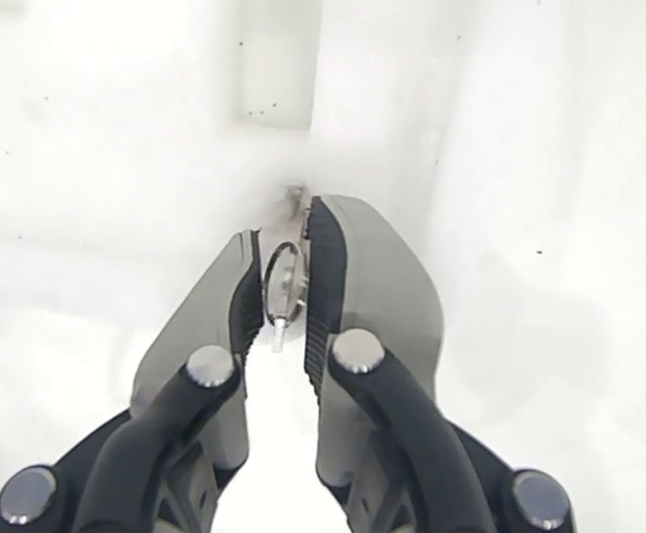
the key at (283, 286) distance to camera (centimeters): 11.8
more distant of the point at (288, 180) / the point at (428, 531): point at (288, 180)
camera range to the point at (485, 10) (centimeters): 11.3
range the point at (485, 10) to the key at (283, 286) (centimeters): 8.1
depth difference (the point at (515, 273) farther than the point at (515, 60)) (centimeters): 4.6
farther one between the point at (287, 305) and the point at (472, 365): point at (472, 365)
